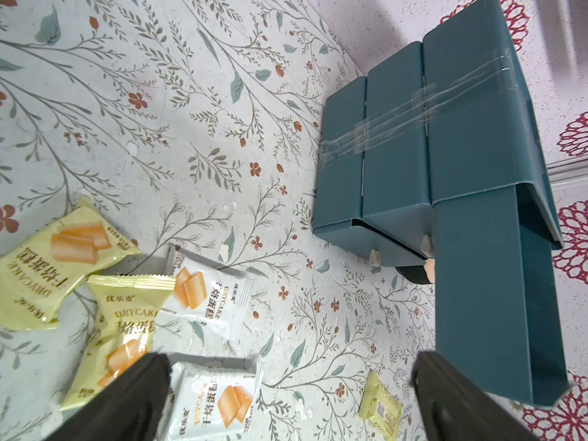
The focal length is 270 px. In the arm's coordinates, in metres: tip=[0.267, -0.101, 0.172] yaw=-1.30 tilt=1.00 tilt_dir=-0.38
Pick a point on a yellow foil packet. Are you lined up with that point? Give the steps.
Yellow foil packet: at (381, 406)
Where the gripper would land, going straight down: (151, 326)
Gap right in the picture: about 0.287 m
Gap up in the picture: about -0.114 m
Picture right, in the arm's axes = (cos(yaw), sin(yaw)) = (cos(-1.30), sin(-1.30)) = (0.267, -0.964)
Picture up, in the arm's axes = (-sin(yaw), cos(yaw)) = (0.964, 0.267)
Move = gap right * picture right + gap up * picture up = 0.287 * (0.267, -0.964) + (-0.114) * (0.964, 0.267) = (-0.033, -0.307) m
Target = tip + move = (0.267, -0.101) + (-0.033, -0.307) = (0.234, -0.408) m
Distance to move = sqrt((-0.033)^2 + (-0.307)^2) = 0.309 m
Lined up (within 0.02 m)? 0.309 >= 0.02, so no
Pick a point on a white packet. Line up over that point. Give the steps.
White packet: at (215, 393)
Where the gripper would land, going straight down: (151, 326)
Gap right in the picture: about 0.050 m
Gap up in the picture: about -0.050 m
Picture right, in the arm's axes = (cos(yaw), sin(yaw)) = (cos(-1.30), sin(-1.30)) = (0.267, -0.964)
Picture up, in the arm's axes = (-sin(yaw), cos(yaw)) = (0.964, 0.267)
Move = gap right * picture right + gap up * picture up = 0.050 * (0.267, -0.964) + (-0.050) * (0.964, 0.267) = (-0.035, -0.062) m
Target = tip + move = (0.267, -0.101) + (-0.035, -0.062) = (0.232, -0.163) m
Distance to move = sqrt((-0.035)^2 + (-0.062)^2) = 0.071 m
Lined up before moving (within 0.02 m)? 0.071 >= 0.02, so no
